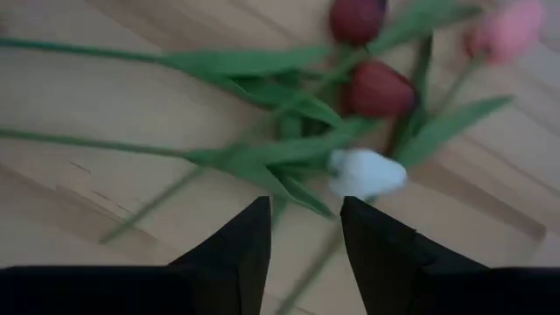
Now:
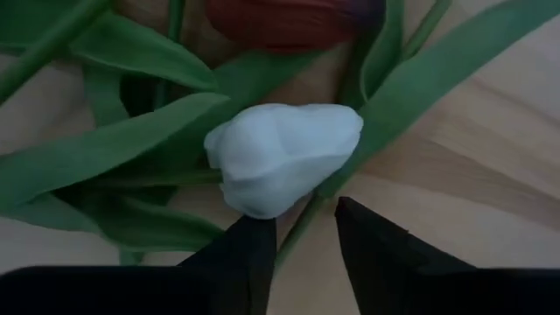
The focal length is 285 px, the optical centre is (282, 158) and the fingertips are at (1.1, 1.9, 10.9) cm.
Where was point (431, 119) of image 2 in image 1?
[441, 151]
